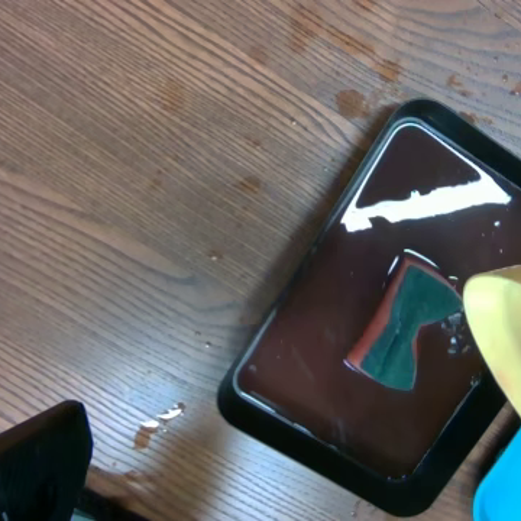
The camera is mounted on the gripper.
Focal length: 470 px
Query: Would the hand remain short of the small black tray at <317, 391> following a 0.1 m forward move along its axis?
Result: yep
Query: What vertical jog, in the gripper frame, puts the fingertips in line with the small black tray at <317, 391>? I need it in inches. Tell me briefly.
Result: It's 7.4 in down in the gripper's frame.
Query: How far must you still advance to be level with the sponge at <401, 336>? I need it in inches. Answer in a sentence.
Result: The fingertips would come level with the sponge at <401, 336> after a forward move of 9.3 in.
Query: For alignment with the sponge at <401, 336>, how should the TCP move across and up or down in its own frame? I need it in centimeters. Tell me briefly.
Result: The gripper should go 6.6 cm right and 14.5 cm down.
